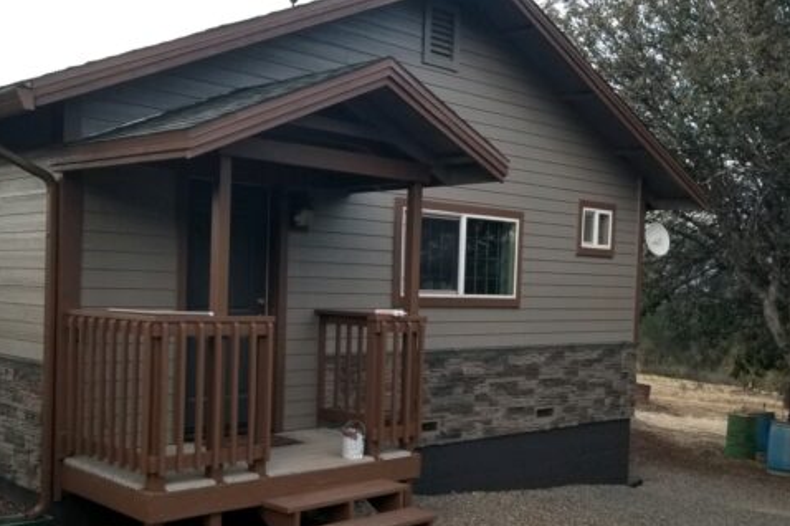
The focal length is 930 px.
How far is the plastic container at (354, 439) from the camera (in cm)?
655.1
